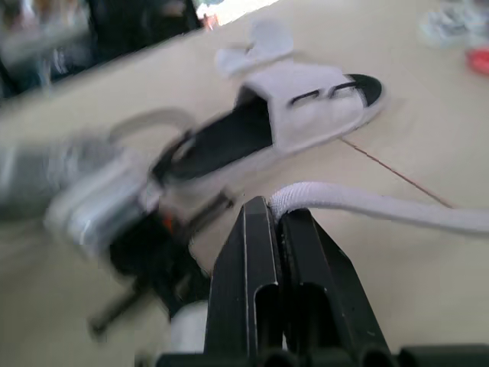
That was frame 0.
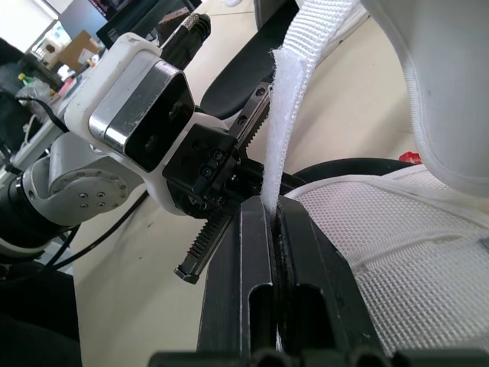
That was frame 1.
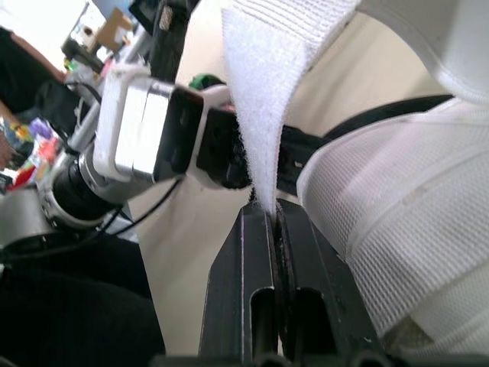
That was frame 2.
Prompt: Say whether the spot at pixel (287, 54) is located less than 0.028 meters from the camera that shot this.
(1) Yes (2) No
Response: 2

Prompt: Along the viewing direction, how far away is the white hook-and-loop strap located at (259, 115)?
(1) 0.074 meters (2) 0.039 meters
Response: 1

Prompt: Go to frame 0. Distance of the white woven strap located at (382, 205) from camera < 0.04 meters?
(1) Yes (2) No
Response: 2

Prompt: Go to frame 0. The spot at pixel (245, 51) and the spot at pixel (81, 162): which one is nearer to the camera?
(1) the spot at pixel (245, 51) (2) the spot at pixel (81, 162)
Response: 2

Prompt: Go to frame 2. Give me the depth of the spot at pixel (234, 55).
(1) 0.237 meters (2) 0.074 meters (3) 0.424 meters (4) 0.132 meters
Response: 2

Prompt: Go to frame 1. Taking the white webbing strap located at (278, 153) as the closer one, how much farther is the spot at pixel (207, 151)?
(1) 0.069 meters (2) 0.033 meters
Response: 1

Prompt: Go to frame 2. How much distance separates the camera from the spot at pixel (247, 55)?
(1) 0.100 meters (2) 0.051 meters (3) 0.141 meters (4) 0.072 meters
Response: 4

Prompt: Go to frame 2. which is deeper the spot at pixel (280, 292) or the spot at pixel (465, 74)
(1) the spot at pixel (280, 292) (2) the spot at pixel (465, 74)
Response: 2

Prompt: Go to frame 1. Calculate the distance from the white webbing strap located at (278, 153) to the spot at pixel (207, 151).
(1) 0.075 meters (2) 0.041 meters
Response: 1

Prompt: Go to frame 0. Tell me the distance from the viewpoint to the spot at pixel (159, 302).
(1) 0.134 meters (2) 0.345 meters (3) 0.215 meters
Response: 3

